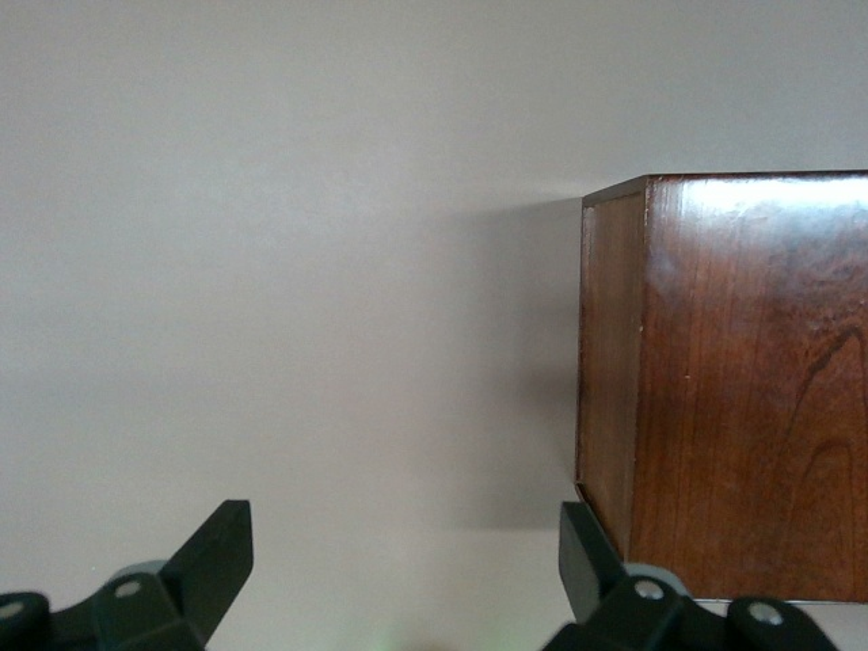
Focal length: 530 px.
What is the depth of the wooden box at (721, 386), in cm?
42.5
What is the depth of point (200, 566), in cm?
11.8
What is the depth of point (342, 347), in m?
0.630
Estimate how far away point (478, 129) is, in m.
0.582
